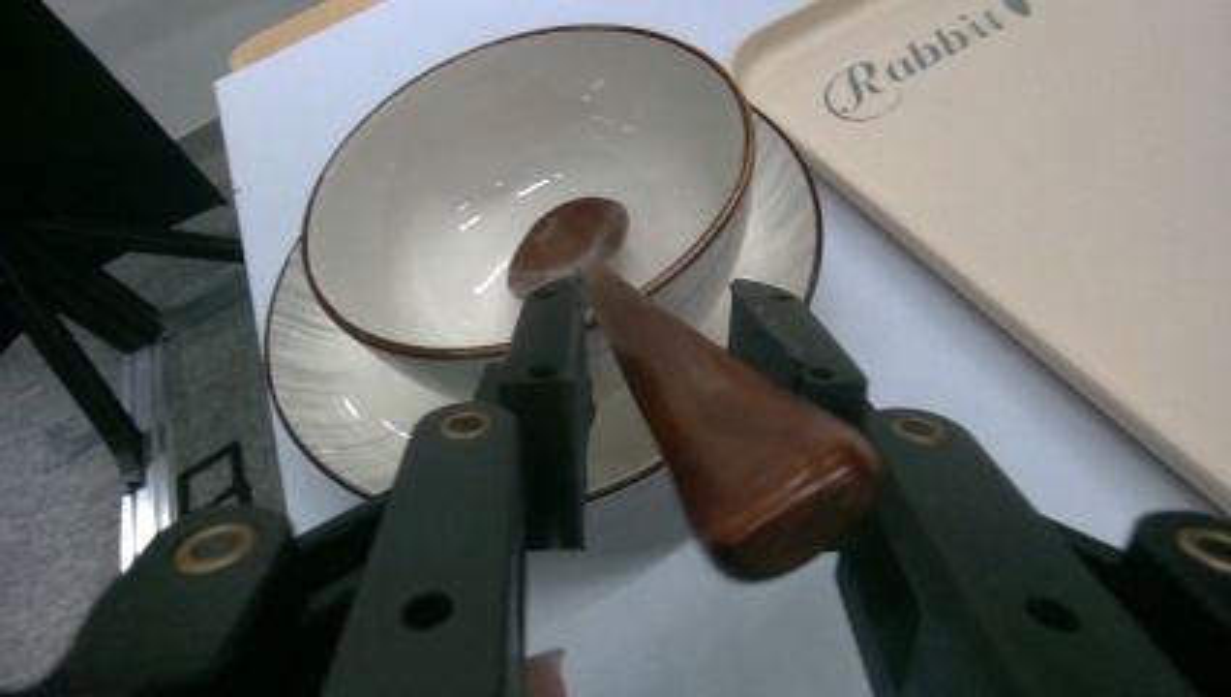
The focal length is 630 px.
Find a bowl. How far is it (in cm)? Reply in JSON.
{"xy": [576, 111], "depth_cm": 19.7}
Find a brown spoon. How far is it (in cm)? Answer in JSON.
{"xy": [767, 515], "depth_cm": 6.7}
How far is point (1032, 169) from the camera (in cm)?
21.2
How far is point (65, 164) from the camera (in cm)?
103.4
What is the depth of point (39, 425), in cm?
122.9
